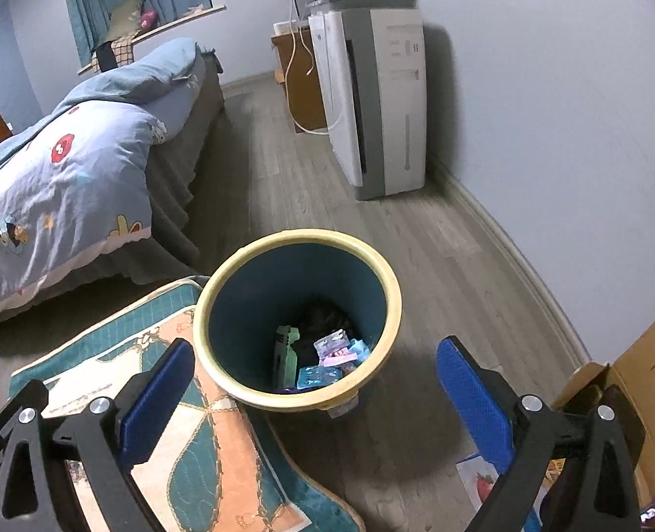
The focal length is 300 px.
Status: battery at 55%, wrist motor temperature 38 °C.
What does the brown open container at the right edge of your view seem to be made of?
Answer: It seems to be made of cardboard.
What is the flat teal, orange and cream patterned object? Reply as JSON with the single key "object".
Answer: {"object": "rug"}
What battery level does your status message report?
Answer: The battery level is reported as 55%.
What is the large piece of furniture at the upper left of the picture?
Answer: A bed
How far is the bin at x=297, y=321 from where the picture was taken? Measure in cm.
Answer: about 53.4cm
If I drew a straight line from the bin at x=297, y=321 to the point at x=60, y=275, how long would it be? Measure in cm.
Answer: about 58.4cm
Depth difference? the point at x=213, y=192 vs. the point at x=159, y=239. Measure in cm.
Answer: about 47.4cm
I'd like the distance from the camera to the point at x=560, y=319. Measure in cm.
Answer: about 47.2cm
